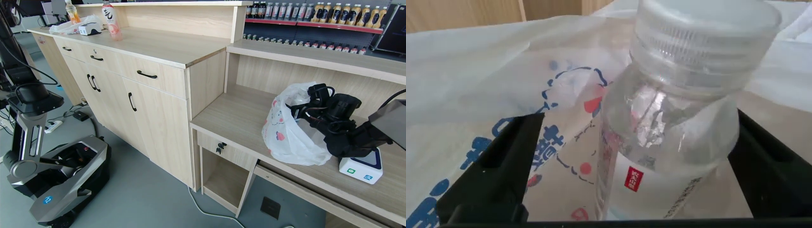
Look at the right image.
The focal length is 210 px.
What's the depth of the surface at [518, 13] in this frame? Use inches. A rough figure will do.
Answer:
14
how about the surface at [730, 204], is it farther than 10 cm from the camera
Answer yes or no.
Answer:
Yes
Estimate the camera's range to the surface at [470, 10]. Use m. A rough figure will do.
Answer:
0.31
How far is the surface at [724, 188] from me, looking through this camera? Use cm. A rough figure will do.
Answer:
18
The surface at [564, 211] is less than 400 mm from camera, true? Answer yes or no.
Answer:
Yes
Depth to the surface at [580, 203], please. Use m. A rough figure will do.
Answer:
0.18
